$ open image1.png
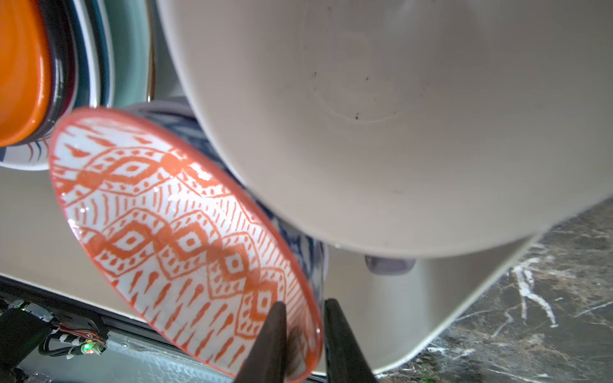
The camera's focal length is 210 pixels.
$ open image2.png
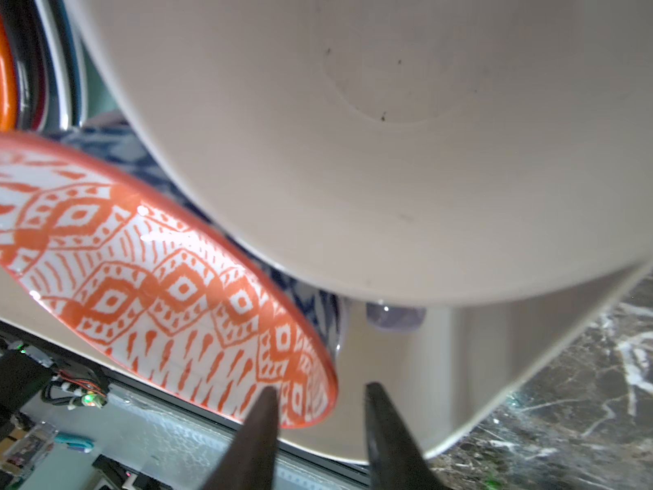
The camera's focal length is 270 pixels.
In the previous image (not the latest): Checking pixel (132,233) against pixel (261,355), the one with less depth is pixel (261,355).
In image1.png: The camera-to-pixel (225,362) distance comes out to eleven centimetres.
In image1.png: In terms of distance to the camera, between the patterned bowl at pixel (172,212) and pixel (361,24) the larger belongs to the patterned bowl at pixel (172,212).
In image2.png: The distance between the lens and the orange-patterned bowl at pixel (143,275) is eleven centimetres.
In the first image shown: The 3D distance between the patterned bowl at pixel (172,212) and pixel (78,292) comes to seven centimetres.
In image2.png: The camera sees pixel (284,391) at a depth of eleven centimetres.
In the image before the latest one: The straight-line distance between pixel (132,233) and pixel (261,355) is ten centimetres.
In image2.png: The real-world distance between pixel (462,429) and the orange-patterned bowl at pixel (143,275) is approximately thirteen centimetres.
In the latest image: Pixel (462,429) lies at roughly nine centimetres from the camera.
